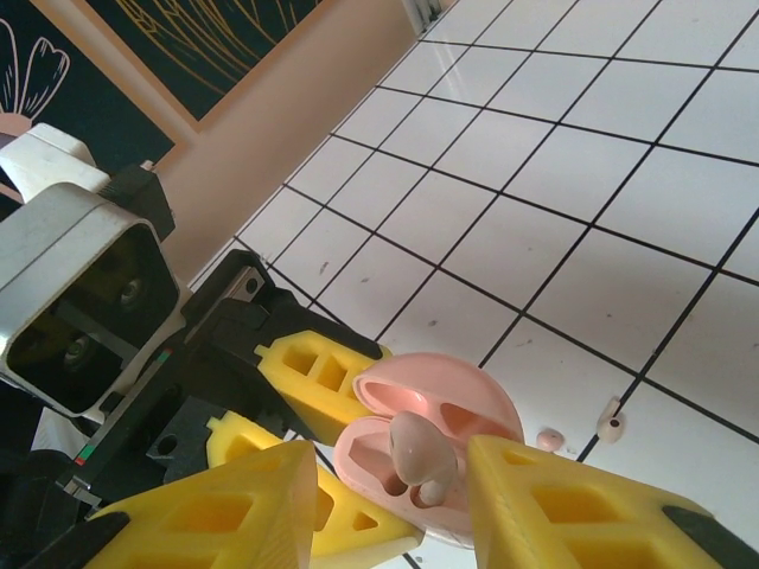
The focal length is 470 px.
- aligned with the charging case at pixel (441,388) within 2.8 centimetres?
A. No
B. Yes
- B
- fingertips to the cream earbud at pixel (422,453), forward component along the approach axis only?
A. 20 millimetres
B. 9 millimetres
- B
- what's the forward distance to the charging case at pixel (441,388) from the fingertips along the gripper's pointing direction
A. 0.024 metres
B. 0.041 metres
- A
